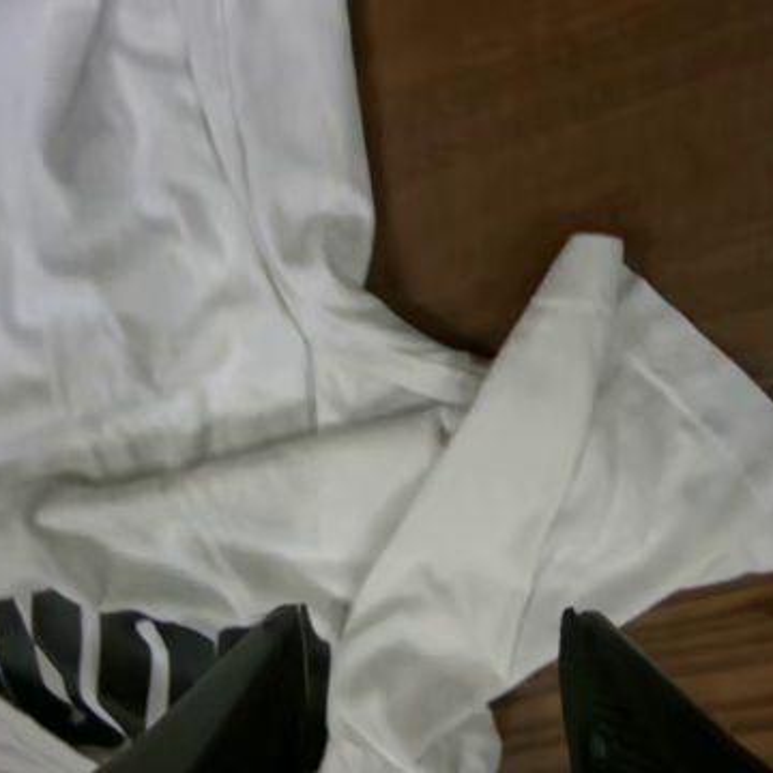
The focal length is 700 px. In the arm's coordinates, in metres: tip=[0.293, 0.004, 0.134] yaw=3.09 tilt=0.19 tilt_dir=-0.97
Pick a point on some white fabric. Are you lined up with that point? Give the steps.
White fabric: pixel (114, 409)
Going straight down, the gripper lands at: (497, 387)
Offset right in the image ≈ -0.141 m
Offset up in the image ≈ -0.020 m
Image right, in the arm's axes = (cos(yaw), sin(yaw)) = (cos(3.09), sin(3.09)) = (-0.999, 0.052)
Image up, in the arm's axes = (-sin(yaw), cos(yaw)) = (-0.052, -0.999)
Move = offset right × image right + offset up × image up = -0.141 × (-0.999, 0.052) + (-0.020) × (-0.052, -0.999) = (0.142, 0.013) m
Target = tip + move = (0.293, 0.004) + (0.142, 0.013) = (0.435, 0.017) m
Distance to move = √(0.142² + 0.013²) = 0.143 m
Lined up (within 0.02 m)? 0.143 ≥ 0.02, so no
